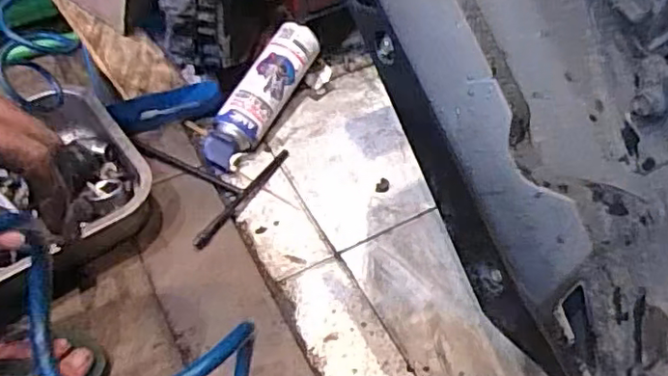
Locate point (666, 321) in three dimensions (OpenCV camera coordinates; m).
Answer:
(0.226, 0.090, 0.377)

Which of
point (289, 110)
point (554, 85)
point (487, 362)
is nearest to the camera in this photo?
point (554, 85)

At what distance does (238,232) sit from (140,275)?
0.13 meters

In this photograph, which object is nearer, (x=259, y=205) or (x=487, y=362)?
(x=487, y=362)

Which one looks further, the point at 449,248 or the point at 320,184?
the point at 320,184

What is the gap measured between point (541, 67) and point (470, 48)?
0.170 feet

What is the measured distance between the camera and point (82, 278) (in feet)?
2.46

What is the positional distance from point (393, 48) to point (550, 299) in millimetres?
188

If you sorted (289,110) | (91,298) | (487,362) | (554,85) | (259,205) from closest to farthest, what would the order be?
(554,85), (487,362), (91,298), (259,205), (289,110)

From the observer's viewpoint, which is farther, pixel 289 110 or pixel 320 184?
pixel 289 110

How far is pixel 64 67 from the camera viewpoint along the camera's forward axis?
98.5 centimetres

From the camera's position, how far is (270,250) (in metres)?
0.78

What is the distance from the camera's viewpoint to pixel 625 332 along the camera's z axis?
34.5 centimetres

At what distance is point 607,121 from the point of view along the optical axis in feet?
1.18

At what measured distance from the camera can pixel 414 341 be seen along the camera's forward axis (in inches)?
26.67

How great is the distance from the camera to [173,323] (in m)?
0.71

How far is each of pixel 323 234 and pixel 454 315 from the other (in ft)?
0.66

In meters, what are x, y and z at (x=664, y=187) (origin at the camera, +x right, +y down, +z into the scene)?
(0.212, -0.001, 0.360)

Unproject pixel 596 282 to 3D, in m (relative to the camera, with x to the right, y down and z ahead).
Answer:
(0.153, 0.055, 0.331)

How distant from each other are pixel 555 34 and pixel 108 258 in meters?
0.60

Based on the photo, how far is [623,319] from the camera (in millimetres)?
342

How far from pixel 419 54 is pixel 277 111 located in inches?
21.25

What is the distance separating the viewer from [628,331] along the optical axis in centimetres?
34.6
